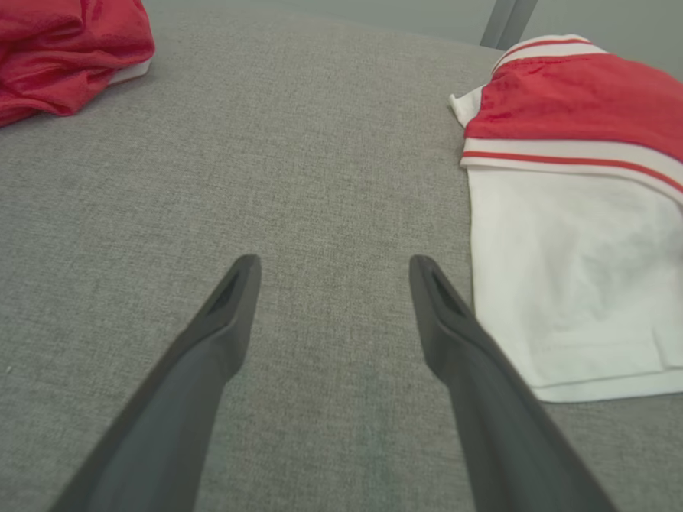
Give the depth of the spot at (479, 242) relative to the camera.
roughly 0.178 metres

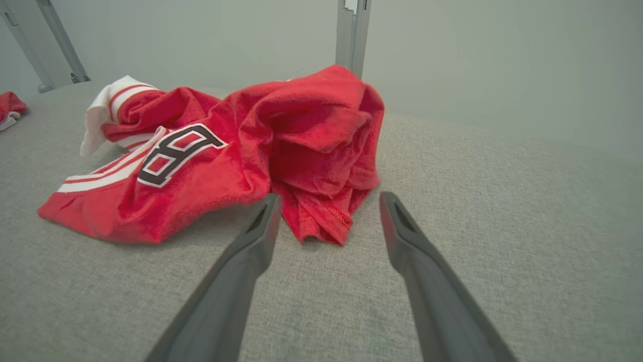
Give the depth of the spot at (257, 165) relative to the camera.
roughly 0.168 metres

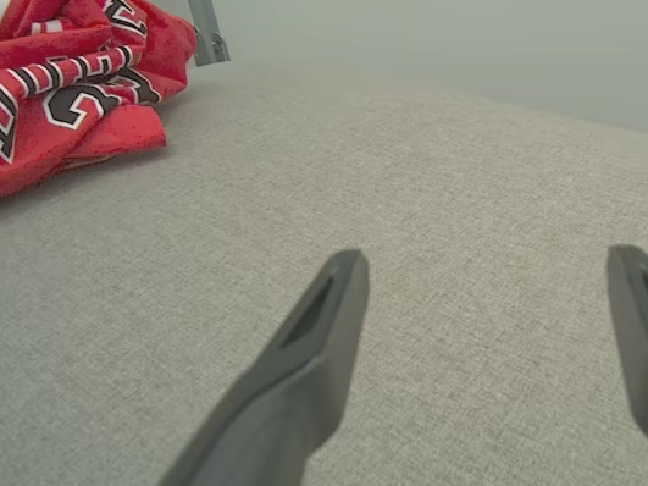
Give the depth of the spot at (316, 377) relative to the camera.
roughly 0.085 metres

